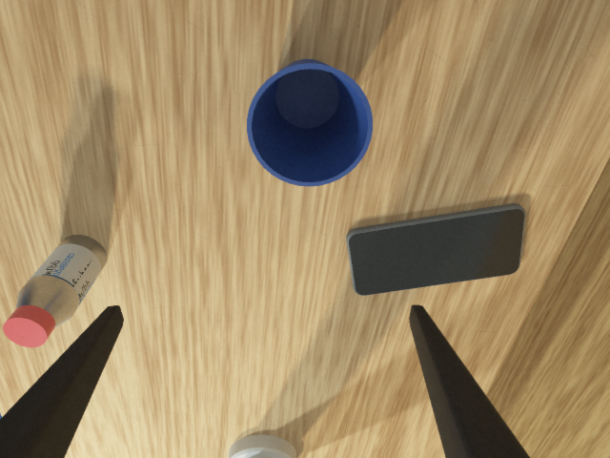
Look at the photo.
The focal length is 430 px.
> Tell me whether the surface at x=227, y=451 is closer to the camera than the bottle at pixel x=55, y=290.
Nope
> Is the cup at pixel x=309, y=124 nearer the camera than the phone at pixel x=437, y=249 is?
Yep
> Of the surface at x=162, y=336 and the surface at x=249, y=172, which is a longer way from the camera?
The surface at x=162, y=336
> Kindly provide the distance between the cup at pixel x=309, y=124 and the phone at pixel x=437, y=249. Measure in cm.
16.3 cm
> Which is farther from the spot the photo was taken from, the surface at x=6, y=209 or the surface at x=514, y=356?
The surface at x=514, y=356
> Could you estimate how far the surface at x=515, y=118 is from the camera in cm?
33.2 cm
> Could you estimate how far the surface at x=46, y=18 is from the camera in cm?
29.1 cm
